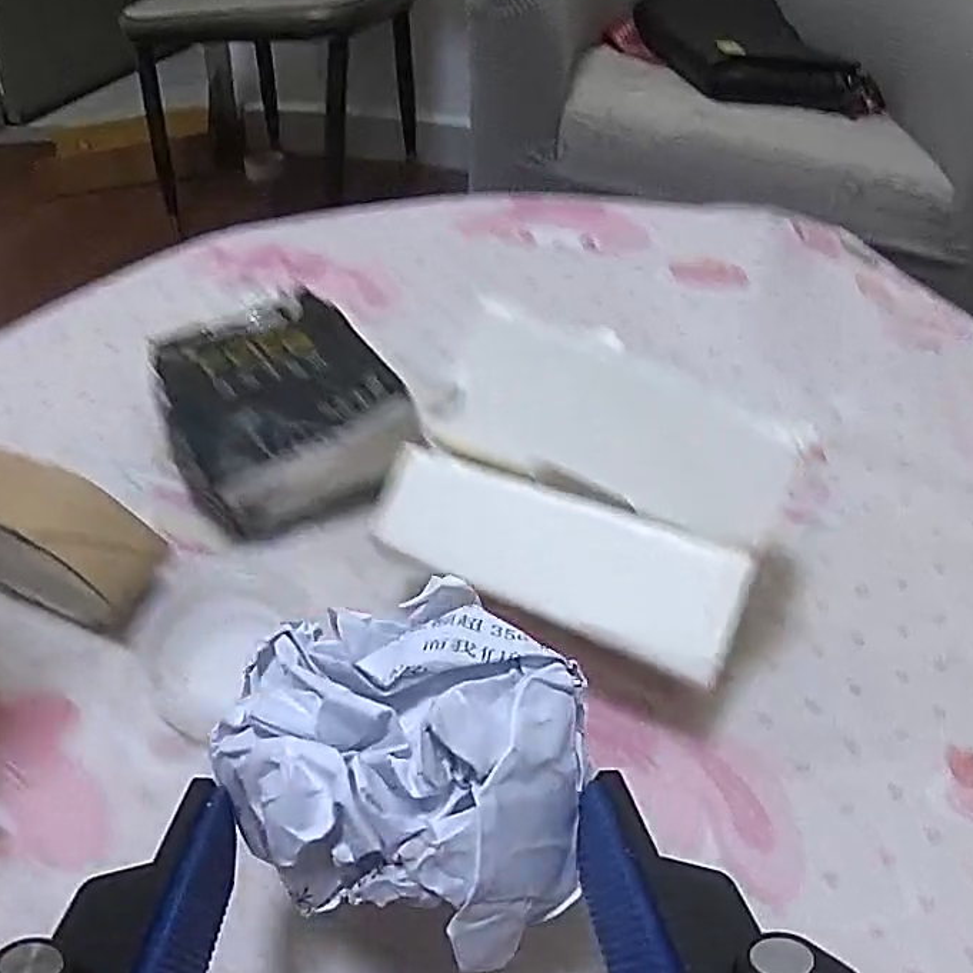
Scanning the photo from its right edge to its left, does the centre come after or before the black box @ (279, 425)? before
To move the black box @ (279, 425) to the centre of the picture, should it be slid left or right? right
